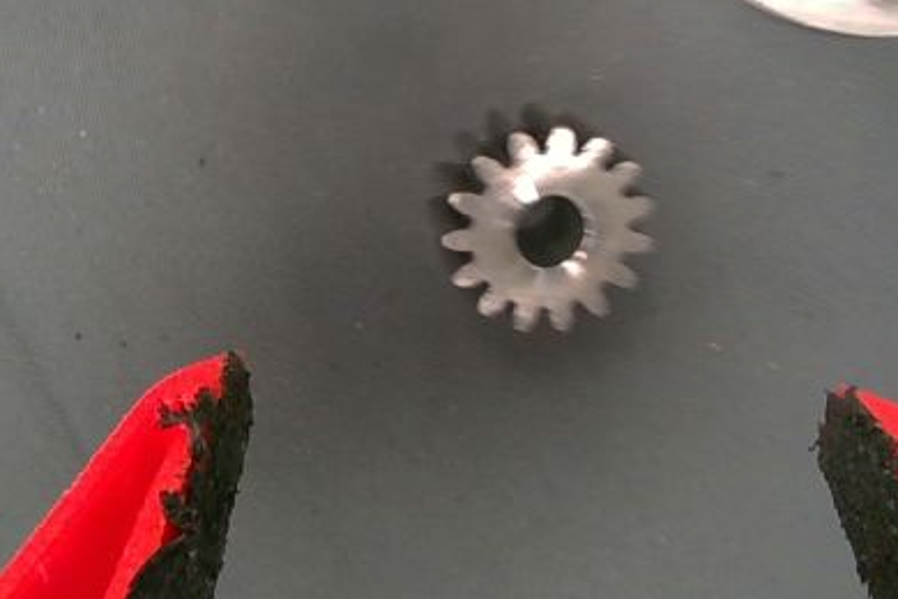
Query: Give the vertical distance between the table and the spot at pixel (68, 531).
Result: roughly 4.7 inches
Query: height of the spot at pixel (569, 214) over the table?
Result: roughly 0.7 inches
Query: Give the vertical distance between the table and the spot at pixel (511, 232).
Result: roughly 0.8 inches
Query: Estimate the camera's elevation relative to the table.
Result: roughly 7.2 inches
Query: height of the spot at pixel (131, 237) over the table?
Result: roughly 0.0 inches
